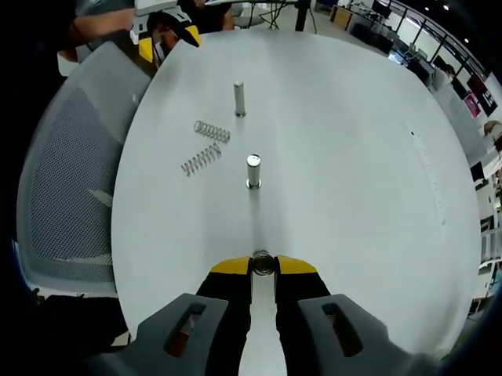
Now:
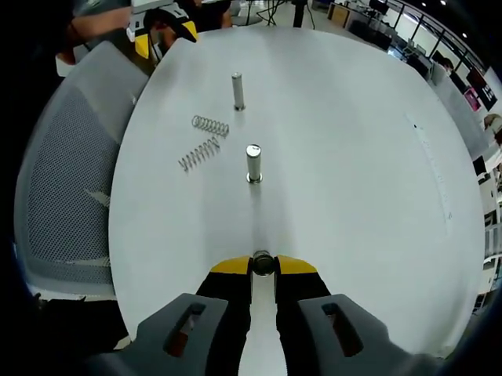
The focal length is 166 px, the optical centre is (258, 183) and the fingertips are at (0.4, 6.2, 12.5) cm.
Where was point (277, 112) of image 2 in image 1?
[277, 119]
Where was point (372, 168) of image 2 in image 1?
[367, 174]
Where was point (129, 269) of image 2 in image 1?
[131, 269]
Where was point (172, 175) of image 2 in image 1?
[173, 179]
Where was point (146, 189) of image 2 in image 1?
[149, 192]
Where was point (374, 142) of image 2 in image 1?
[371, 149]
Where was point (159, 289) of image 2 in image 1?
[160, 288]
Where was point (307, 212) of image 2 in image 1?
[304, 217]
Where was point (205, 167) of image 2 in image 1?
[206, 172]
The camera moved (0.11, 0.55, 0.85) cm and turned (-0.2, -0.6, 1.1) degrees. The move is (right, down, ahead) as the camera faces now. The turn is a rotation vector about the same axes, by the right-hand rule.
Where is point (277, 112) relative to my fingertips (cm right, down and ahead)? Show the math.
Match in image 1: (277, 119)
Lens distortion: small
Without the rotation = (277, 119) rotated by (0.2, 0.6, -1.1) degrees = (278, 118)
Disparity in y = 118 - 112 = 6 px, too small to triangulate
Depth ≈ 21.5 cm
Right of the camera ≈ 2.6 cm
Down from the camera ≈ -9.9 cm
From the fingertips = (right, down, depth) - fingertips = (2.6, -9.9, 21.5) - (0.4, 6.2, 12.5) = (2.2, -16.1, 9.0) cm
Is that point where the fingertips would close? no
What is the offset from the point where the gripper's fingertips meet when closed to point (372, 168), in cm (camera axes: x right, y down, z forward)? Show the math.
Match in image 1: (367, 174)
Lens distortion: too large to triangulate
Depth ≈ 18.8 cm
Right of the camera ≈ 15.4 cm
Down from the camera ≈ -2.1 cm
From the fingertips = (right, down, depth) - fingertips = (15.4, -2.1, 18.8) - (0.4, 6.2, 12.5) = (15.0, -8.3, 6.3) cm
Is that point where the fingertips would close? no
